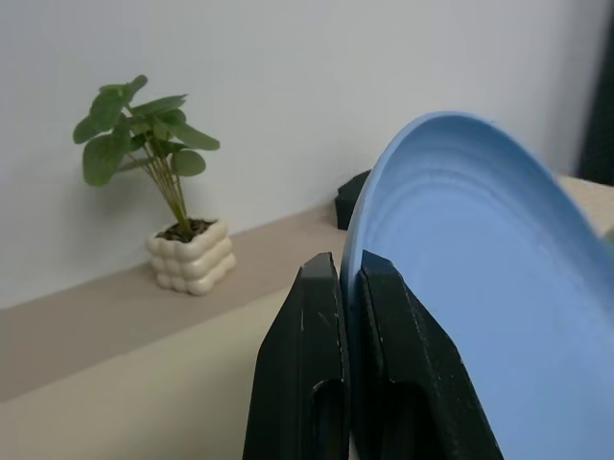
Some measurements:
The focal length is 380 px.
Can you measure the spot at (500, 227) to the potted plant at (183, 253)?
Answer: Around 0.401 m, point to point.
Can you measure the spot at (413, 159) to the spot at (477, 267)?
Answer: Around 0.057 m, point to point.
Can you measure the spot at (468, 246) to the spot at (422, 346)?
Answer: Around 0.114 m, point to point.
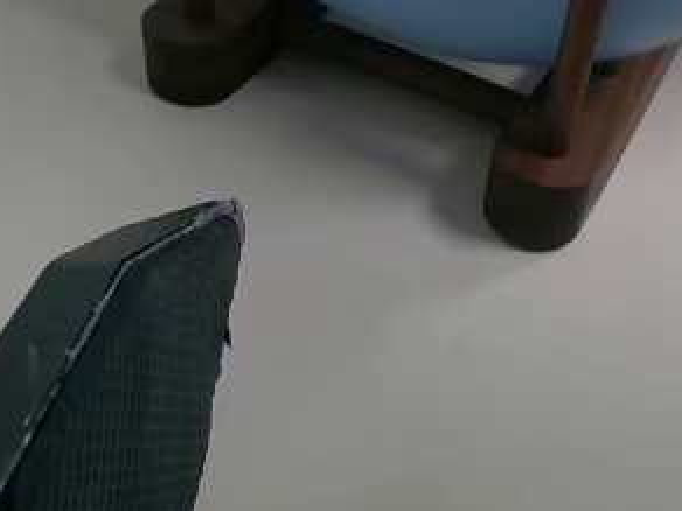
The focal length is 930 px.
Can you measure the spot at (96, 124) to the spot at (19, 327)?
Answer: Around 0.161 m, point to point.
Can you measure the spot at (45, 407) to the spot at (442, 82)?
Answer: Around 0.178 m, point to point.
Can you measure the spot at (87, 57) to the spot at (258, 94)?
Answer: Around 0.045 m, point to point.
